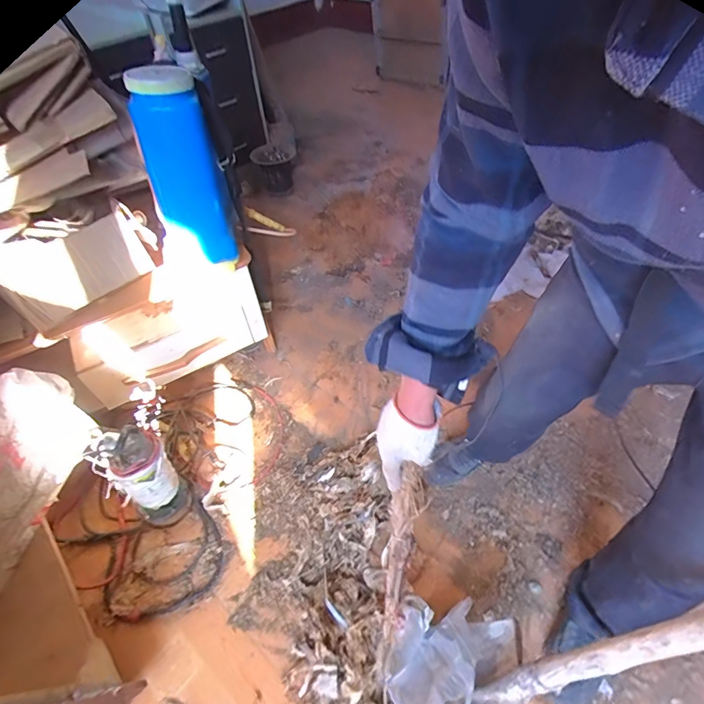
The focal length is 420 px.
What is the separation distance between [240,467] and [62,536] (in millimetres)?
470

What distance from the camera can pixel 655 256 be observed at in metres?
0.274

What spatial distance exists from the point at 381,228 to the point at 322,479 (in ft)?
4.102

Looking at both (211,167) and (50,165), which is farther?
(211,167)

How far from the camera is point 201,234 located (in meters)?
1.092

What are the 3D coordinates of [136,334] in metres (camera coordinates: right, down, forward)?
(-0.626, -0.051, 1.218)

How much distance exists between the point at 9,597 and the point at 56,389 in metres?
0.435

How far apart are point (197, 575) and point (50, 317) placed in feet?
2.282

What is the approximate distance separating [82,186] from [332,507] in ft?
3.116

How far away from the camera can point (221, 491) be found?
44.88 inches

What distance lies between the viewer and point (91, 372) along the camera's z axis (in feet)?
3.762

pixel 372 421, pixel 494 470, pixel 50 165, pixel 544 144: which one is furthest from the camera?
pixel 372 421

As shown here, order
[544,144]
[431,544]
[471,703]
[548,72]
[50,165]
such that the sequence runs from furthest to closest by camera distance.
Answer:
[431,544]
[50,165]
[471,703]
[544,144]
[548,72]

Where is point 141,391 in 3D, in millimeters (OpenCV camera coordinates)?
(-642, 119, 1277)

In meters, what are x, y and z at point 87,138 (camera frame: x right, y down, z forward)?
(-0.567, -0.457, 0.896)

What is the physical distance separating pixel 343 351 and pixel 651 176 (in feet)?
4.095

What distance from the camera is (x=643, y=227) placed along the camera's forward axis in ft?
0.888

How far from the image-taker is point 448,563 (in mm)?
1004

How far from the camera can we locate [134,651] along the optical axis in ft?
2.995

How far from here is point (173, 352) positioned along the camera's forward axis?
49.11 inches

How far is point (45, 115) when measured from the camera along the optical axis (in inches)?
31.58

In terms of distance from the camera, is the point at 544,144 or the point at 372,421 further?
the point at 372,421
